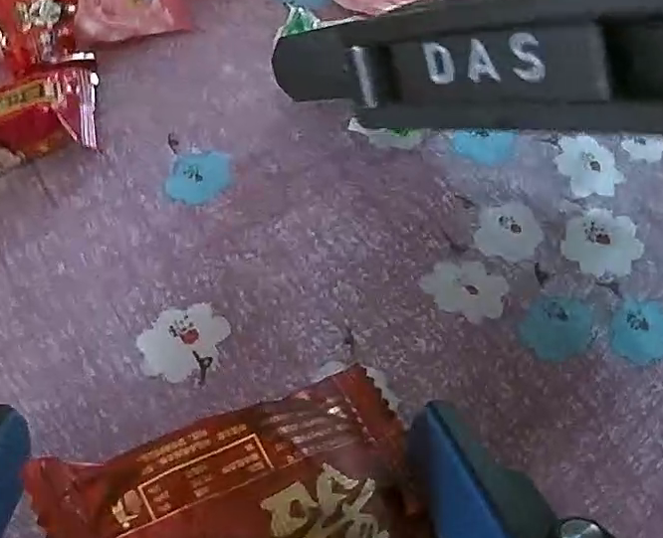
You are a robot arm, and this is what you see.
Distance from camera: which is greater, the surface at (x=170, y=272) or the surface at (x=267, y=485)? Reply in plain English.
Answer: Of the surface at (x=170, y=272) and the surface at (x=267, y=485), the camera is farther from the surface at (x=170, y=272).
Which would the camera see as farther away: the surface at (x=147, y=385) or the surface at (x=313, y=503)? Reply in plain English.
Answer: For the surface at (x=147, y=385) versus the surface at (x=313, y=503), the deeper object is the surface at (x=147, y=385).
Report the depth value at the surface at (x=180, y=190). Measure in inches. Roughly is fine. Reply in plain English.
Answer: Seen from the camera, the surface at (x=180, y=190) lies at a depth of 6 inches.
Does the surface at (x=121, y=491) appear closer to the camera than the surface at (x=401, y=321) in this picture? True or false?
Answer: True.
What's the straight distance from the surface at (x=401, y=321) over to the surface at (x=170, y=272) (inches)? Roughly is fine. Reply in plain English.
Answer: The estimated distance from the surface at (x=170, y=272) to the surface at (x=401, y=321) is 2 inches.
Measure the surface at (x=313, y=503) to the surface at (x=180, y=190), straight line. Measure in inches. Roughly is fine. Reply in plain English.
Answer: The distance from the surface at (x=313, y=503) to the surface at (x=180, y=190) is 4 inches.
